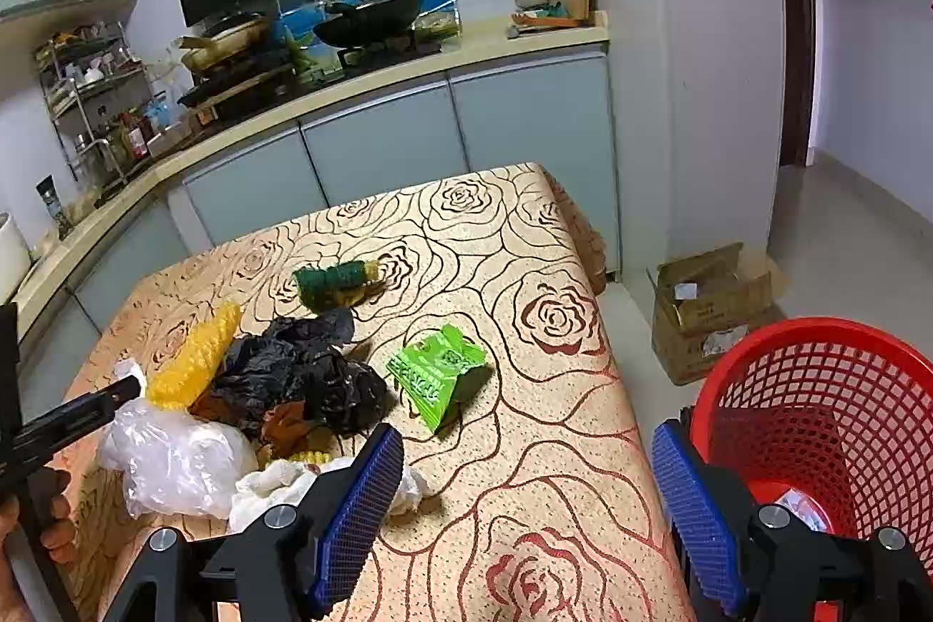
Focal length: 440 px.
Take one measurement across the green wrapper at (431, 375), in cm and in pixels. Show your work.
Physical span ≈ 5.0 cm
Edge pixels: (409, 398), (468, 340)
Span in the image = √((468 − 409)² + (398 − 340)²) = 83 px
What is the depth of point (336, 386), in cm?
22.5
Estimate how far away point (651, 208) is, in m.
1.005
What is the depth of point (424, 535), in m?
0.192
